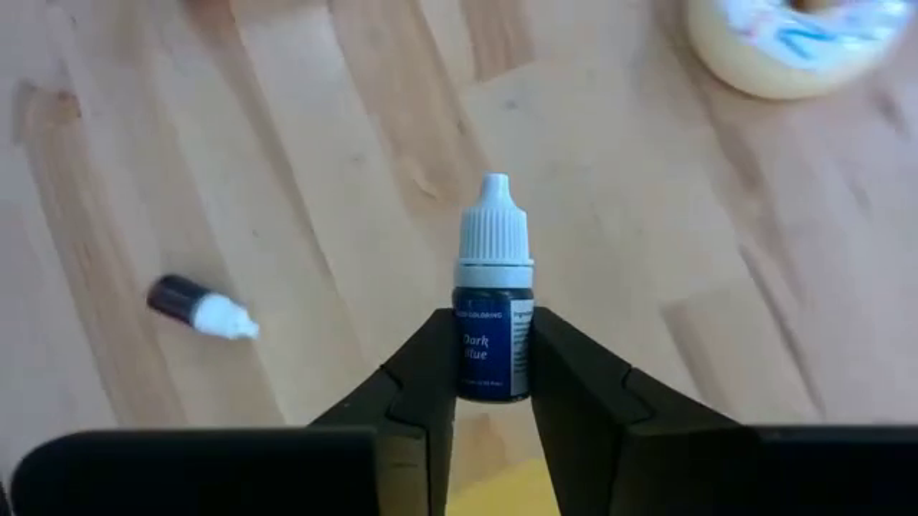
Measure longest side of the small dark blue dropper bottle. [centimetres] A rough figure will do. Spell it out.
Five centimetres
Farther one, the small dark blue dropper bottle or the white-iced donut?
The white-iced donut
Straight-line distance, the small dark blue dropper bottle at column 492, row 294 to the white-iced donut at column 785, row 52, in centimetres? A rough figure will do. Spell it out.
Seventeen centimetres
